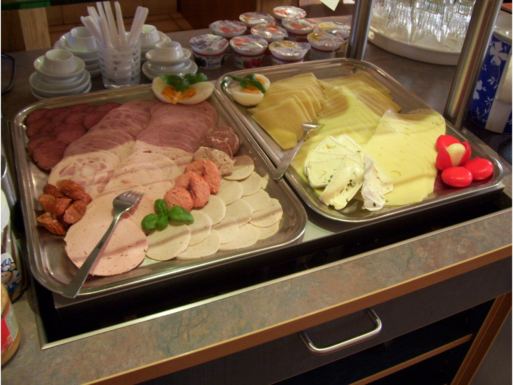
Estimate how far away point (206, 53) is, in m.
0.985
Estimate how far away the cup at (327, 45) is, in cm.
106.1
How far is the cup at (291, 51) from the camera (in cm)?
101.3
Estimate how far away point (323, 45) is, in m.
1.039
